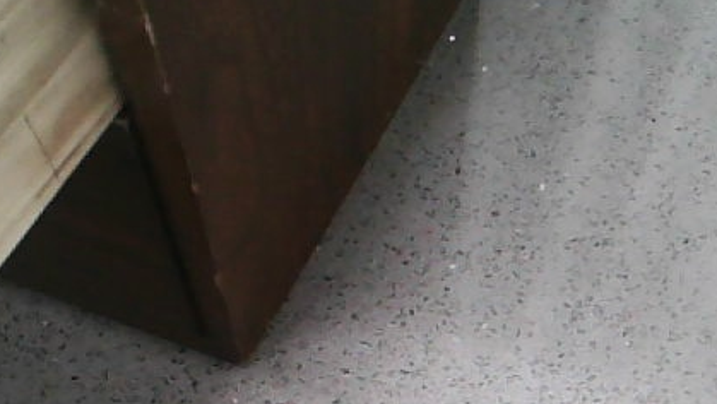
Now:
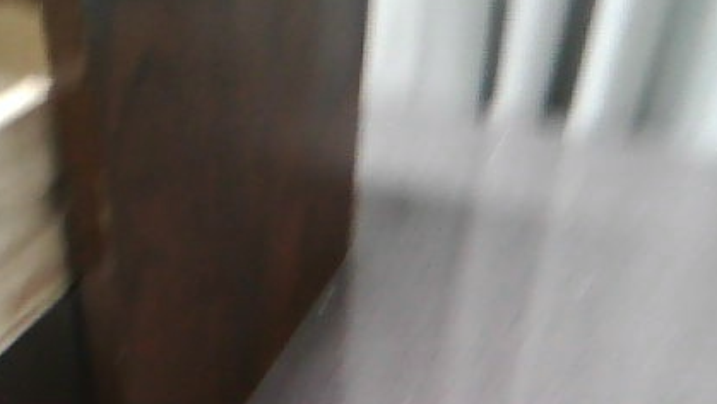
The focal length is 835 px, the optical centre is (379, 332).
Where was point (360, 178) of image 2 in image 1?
out of view
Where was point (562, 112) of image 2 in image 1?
out of view
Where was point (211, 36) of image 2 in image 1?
out of view
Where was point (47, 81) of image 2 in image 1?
out of view
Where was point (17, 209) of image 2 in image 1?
[30, 22]
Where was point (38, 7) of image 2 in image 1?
out of view
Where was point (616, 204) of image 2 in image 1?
out of view
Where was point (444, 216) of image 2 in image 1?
out of view
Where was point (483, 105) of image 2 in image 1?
out of view
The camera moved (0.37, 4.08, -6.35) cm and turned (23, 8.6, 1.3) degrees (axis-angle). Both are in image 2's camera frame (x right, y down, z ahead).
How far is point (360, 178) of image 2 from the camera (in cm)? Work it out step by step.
Same point in image 1: out of view, so can't triangulate
Depth by eye ≈ 61.3 cm
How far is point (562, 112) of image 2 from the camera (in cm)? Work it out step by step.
Same point in image 1: out of view, so can't triangulate
Depth by eye ≈ 72.1 cm
